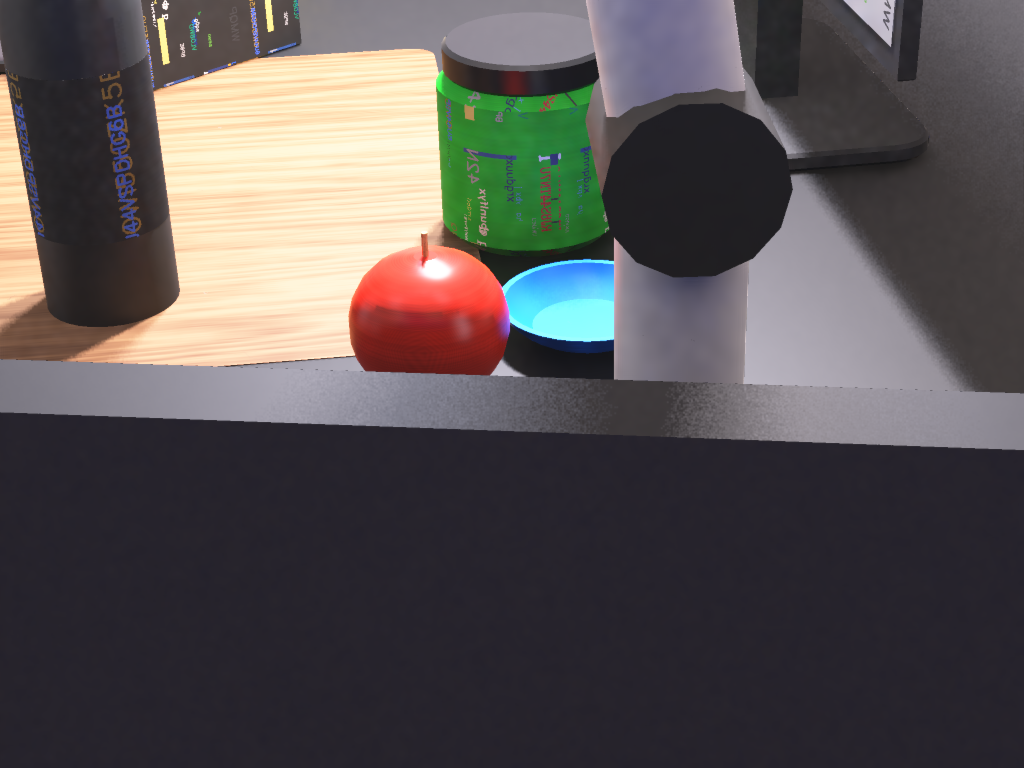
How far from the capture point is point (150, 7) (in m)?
1.023

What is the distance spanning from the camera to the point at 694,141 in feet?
1.779

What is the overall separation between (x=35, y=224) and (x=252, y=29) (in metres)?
0.345

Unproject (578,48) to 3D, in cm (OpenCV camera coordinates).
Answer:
(3.0, -15.3, 80.5)

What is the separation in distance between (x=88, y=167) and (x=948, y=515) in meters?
0.515

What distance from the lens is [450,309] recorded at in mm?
684

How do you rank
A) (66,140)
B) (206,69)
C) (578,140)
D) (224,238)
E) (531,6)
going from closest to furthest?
(66,140), (578,140), (224,238), (206,69), (531,6)

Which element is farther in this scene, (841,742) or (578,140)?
(578,140)

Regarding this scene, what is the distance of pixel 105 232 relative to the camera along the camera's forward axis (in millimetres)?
762

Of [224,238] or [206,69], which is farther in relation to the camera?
[206,69]

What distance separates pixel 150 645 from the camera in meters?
0.352

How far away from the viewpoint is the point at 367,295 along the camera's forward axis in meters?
0.695

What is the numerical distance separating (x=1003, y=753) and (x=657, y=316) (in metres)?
0.266

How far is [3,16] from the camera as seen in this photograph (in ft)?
2.377

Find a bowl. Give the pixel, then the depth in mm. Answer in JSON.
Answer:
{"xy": [565, 305], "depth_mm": 782}

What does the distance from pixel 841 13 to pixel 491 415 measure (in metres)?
0.512

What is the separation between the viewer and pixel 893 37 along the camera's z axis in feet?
2.355

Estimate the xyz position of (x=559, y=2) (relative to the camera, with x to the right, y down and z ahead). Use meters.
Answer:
(0.032, -0.254, 1.174)
